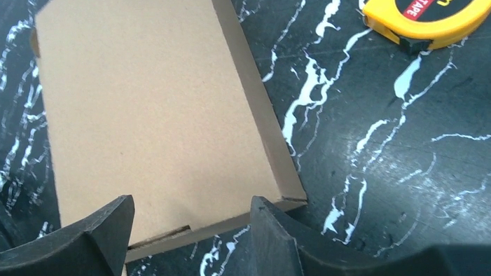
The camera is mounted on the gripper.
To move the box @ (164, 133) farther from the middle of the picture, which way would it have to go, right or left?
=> Left
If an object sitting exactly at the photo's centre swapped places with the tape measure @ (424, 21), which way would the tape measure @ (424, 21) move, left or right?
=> Left
